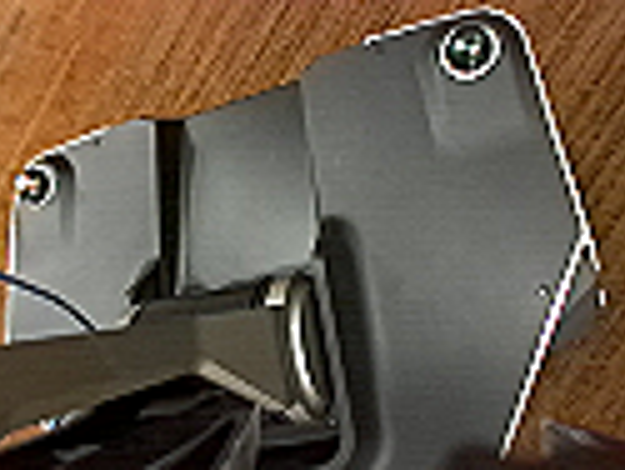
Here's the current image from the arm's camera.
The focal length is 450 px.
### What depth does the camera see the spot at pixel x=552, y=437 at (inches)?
4.3 in

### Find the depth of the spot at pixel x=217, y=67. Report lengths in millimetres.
819 mm

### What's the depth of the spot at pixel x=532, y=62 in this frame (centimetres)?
40.4 cm

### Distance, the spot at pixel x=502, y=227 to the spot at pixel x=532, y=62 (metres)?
0.157 m

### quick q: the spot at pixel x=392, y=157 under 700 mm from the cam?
Yes

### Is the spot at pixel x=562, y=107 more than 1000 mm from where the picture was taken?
No

